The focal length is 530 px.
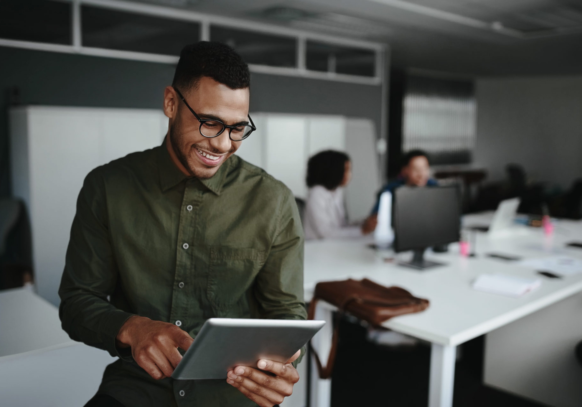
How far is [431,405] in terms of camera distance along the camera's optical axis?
2.10 meters

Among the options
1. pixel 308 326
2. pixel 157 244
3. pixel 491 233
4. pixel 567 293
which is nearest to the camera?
pixel 308 326

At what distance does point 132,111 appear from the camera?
4.56 meters

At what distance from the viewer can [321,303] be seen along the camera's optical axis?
245 cm

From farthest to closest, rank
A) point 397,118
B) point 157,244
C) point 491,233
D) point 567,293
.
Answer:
1. point 397,118
2. point 491,233
3. point 567,293
4. point 157,244

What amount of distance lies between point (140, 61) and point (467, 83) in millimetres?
8574

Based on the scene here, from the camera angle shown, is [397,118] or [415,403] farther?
[397,118]

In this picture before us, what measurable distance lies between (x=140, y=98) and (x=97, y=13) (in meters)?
0.85

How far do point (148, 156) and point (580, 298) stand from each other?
2.58 m

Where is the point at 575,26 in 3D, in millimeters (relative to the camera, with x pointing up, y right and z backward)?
(1964, 3146, -5832)

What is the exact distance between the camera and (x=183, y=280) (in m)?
1.51

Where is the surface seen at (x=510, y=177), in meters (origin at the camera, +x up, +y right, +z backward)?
(0.51, 4.34, -10.42)

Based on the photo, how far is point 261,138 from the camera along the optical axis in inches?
220

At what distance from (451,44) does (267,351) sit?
6765 mm

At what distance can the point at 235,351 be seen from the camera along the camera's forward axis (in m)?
1.17

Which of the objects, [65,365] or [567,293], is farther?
[567,293]

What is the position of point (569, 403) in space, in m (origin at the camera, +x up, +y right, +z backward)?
(-1.13, 1.57, -2.97)

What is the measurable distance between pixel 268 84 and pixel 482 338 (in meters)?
3.81

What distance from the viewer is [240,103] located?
1365mm

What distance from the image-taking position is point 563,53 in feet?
25.6

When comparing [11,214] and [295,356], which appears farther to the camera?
[11,214]

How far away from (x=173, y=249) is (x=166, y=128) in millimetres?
1157

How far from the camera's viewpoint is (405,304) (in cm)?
217
